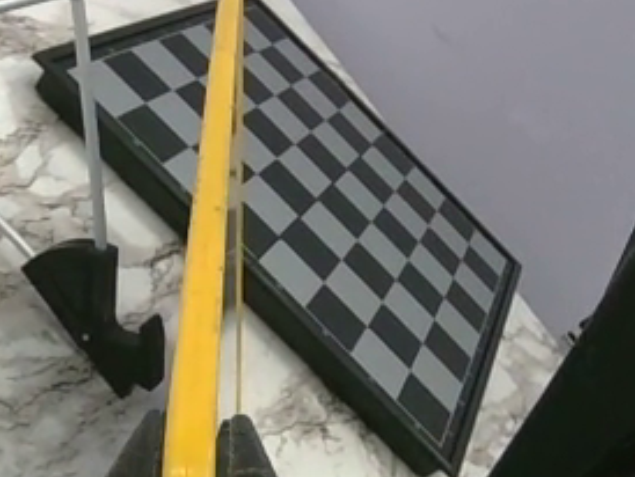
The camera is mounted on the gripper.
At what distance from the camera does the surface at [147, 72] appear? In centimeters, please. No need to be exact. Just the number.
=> 54
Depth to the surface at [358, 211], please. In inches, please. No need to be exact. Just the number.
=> 24
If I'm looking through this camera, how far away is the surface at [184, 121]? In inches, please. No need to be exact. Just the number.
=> 21
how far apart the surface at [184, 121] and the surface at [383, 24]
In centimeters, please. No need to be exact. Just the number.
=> 40
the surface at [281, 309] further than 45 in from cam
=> no
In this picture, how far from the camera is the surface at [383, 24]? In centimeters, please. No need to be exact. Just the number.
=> 89
